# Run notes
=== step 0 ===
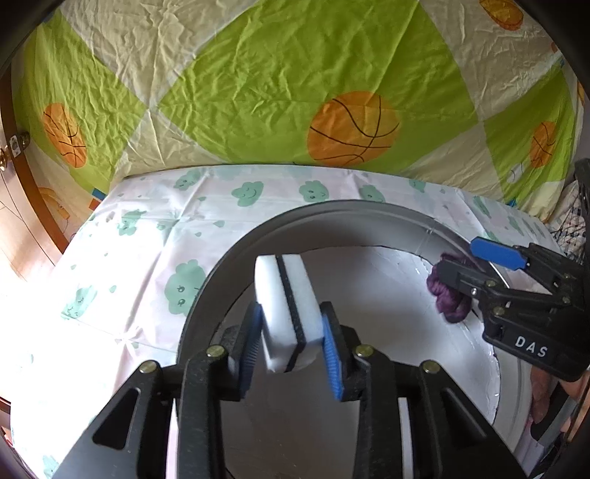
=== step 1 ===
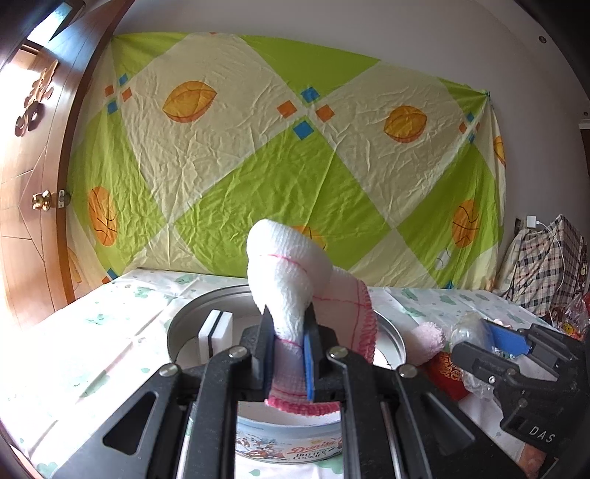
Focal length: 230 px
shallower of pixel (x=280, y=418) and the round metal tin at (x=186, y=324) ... pixel (x=280, y=418)
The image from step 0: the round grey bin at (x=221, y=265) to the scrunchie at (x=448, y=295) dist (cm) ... 16.5
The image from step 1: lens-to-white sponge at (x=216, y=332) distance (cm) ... 22.3
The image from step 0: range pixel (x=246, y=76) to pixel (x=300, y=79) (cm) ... 7.2
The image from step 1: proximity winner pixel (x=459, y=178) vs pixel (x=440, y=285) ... pixel (x=459, y=178)
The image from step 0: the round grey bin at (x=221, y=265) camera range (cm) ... 13.8
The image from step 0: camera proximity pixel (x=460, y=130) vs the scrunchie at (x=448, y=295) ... scrunchie at (x=448, y=295)
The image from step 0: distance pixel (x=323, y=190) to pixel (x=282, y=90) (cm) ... 16.1
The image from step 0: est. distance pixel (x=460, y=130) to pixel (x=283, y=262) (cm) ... 41.1
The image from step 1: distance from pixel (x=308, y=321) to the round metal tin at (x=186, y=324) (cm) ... 21.8
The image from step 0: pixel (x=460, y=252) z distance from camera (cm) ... 17.4
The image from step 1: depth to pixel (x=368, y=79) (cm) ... 43.5
